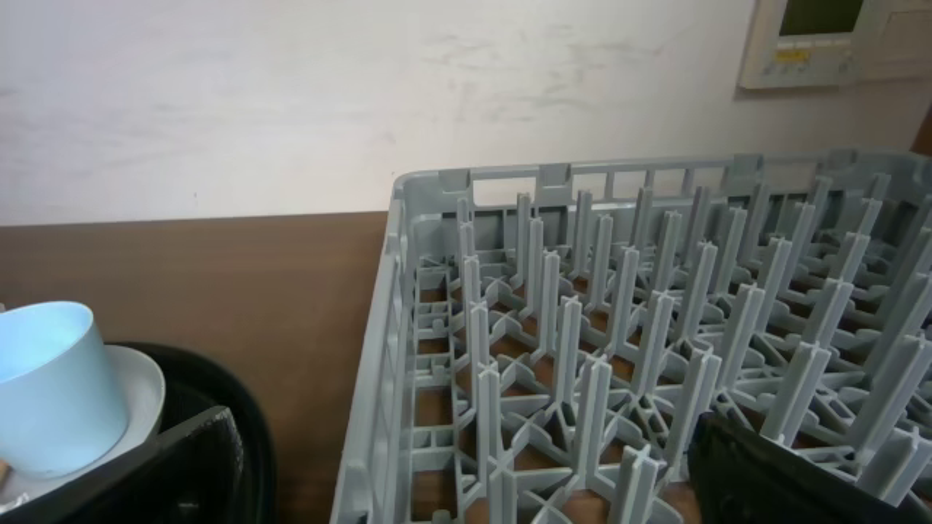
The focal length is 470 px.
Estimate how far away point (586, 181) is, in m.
0.50
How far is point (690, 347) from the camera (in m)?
0.34
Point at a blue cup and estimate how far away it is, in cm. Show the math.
Location: (63, 402)
Edge pixels: (64, 302), (64, 473)
Apparent size = 473 - 302 = 171 px
Physical size ≈ 10.0 cm
Distance from the camera = focal length · physical size / apparent size = 470 · 10.0 / 171 = 27.5 cm
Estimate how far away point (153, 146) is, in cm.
59.0
